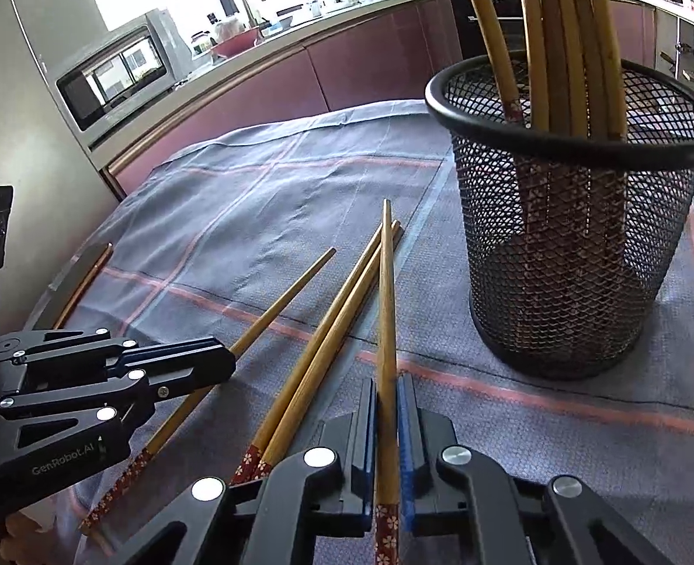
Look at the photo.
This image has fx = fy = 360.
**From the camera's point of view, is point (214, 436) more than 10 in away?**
No

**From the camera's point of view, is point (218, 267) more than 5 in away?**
Yes

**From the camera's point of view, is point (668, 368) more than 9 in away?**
No

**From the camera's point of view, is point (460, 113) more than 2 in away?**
Yes

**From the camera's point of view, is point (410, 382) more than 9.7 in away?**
No

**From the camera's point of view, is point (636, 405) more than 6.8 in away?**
No

